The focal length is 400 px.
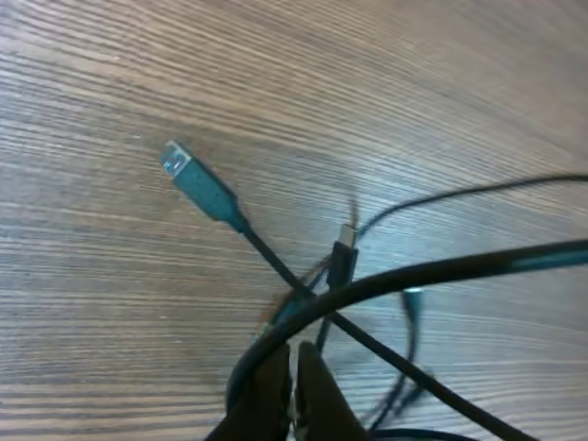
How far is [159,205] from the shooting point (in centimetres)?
17.6

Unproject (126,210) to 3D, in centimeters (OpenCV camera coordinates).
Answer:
(-7.2, -0.4, 17.1)

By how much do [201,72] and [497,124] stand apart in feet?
0.644

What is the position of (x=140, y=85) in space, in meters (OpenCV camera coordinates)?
(-0.064, -0.057, 0.166)

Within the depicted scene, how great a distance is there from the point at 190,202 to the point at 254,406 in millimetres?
131

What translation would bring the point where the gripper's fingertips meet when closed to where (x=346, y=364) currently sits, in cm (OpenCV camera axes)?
(3.1, 5.2, 14.0)

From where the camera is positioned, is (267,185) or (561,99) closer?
(267,185)

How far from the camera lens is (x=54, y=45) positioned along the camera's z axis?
0.496 ft

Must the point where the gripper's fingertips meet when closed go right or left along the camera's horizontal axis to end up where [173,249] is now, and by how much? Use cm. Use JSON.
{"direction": "left", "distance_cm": 5.5}

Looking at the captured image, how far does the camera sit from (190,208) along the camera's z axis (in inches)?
7.17

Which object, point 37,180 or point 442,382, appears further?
point 442,382

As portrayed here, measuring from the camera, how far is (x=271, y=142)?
0.639 feet

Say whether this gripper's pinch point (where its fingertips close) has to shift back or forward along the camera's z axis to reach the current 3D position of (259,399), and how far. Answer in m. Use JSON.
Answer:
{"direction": "back", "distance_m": 0.031}

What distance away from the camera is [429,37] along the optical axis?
0.745 feet

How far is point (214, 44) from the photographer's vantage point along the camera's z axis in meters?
0.177

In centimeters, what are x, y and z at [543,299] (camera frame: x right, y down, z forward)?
(19.9, 6.3, 31.3)

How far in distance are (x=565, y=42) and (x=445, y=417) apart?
28.2 cm

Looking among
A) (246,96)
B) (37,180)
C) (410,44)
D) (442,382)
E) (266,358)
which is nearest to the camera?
(266,358)

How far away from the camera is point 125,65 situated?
0.162 meters

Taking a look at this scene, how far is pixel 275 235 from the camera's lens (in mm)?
203

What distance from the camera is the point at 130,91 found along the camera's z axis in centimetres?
16.5

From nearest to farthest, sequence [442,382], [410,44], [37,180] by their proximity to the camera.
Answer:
[37,180], [410,44], [442,382]

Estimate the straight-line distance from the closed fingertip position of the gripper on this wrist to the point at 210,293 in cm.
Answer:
10.5

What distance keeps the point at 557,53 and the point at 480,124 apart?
9.0 centimetres

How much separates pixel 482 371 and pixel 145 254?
0.841 feet

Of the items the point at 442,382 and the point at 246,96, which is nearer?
the point at 246,96

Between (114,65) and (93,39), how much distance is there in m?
0.011
